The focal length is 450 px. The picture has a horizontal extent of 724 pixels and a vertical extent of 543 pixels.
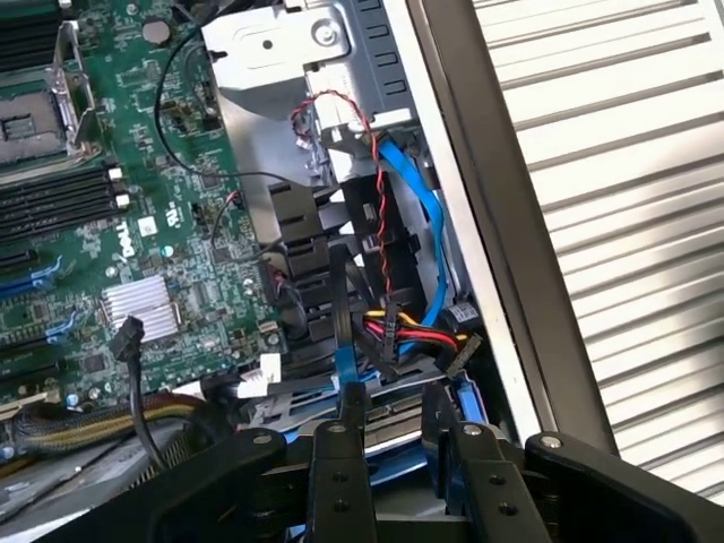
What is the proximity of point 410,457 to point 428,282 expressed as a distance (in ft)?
0.340

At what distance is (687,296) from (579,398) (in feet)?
0.931

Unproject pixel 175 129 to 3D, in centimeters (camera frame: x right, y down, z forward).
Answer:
(-14.5, -11.5, 34.5)

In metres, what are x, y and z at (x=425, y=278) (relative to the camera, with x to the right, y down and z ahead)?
(0.040, 0.002, 0.280)

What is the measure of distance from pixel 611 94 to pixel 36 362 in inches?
20.78

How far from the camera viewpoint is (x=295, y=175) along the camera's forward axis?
14.32 inches

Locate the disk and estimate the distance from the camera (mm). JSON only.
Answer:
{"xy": [394, 429], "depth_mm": 213}

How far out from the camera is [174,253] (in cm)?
33.8

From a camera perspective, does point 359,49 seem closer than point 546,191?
Yes

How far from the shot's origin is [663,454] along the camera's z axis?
393mm

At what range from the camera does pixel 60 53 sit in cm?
31.8

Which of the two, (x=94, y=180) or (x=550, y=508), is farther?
(x=94, y=180)

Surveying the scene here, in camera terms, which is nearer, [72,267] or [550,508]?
[550,508]

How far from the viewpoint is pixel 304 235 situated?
27.4 cm

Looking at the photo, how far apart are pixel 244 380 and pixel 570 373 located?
189 millimetres

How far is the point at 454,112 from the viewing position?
8.35 inches

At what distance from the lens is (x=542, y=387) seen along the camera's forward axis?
20.5 centimetres

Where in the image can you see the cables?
[390, 327]

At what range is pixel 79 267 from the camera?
1.077 feet
